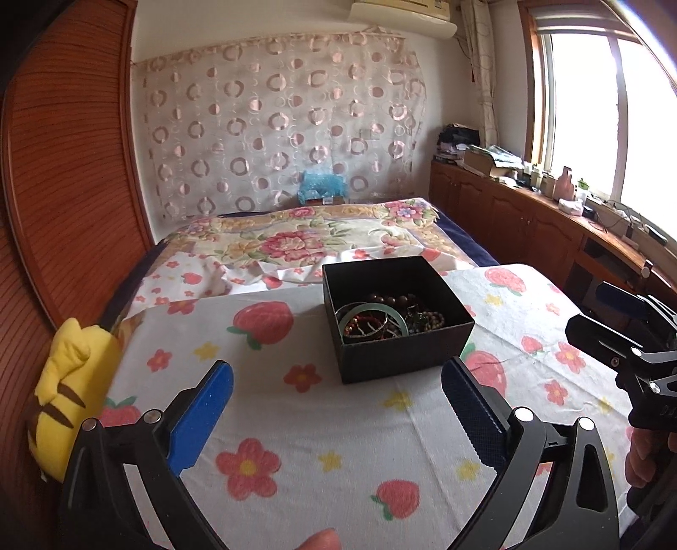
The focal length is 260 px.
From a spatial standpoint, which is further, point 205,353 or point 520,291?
point 520,291

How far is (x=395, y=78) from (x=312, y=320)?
2.152 meters

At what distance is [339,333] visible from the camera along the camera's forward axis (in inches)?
8.64

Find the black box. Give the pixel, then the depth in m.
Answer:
(398, 322), 0.254 m

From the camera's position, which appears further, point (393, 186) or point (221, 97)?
point (393, 186)

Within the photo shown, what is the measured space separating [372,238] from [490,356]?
935mm

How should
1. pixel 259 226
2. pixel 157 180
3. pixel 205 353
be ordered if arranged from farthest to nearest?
pixel 157 180, pixel 259 226, pixel 205 353

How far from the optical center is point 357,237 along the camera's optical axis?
1.148 metres

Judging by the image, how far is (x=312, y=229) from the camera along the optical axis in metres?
1.223

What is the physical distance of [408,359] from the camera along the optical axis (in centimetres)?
22.8

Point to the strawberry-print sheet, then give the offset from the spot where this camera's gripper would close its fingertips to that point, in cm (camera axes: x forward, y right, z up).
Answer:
(339,444), offset (5.5, 0.1, -9.4)

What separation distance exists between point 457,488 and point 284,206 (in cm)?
213.4

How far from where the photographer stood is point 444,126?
1.833 metres

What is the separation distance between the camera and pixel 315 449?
0.182 metres

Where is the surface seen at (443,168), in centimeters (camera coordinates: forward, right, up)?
(189.0, 88.3, 100.0)

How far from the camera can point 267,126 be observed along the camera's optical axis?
163.3 centimetres

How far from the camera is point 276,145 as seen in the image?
1742mm

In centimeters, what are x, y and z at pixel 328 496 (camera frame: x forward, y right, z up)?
(14.8, -0.7, -15.5)

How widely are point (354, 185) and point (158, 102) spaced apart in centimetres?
180.8

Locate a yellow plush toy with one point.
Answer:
(70,385)

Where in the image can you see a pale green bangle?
[371,323]
